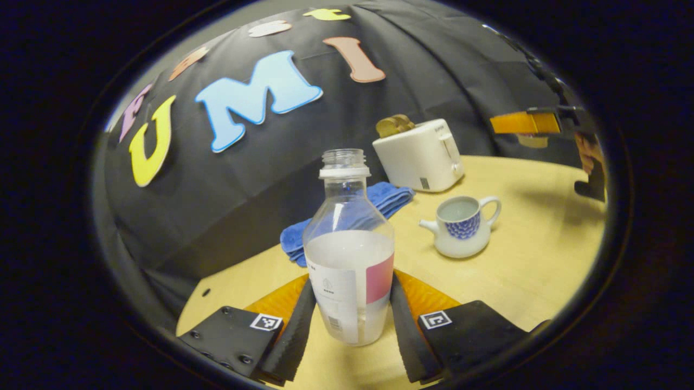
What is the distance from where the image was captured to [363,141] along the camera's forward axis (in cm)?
46.5

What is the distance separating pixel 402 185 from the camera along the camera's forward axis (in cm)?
45.4

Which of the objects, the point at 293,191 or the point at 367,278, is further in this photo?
the point at 293,191

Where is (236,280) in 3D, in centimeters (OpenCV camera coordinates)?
(-33.9, 28.1, 38.8)

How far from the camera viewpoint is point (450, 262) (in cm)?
20.3

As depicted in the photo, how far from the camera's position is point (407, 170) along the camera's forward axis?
0.40 metres

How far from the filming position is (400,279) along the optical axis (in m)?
0.12

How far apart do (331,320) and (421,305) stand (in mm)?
72

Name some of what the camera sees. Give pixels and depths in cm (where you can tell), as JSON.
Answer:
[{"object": "uncapped water bottle", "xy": [348, 244]}, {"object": "folded blue towel", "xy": [379, 203]}, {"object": "white toaster", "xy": [420, 156], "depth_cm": 34.3}]

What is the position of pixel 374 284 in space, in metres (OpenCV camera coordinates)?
(0.016, 0.059, 0.093)

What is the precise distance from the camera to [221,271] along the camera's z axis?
18.76 inches

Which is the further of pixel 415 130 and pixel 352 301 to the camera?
pixel 415 130

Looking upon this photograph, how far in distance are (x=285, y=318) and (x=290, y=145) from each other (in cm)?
44.4

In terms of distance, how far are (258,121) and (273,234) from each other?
0.38m

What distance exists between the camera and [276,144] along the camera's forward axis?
1.360 feet

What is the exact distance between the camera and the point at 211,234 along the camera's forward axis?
1.430ft

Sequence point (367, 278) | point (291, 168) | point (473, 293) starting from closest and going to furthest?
point (367, 278) < point (473, 293) < point (291, 168)

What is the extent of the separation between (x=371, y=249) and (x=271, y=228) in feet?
1.51
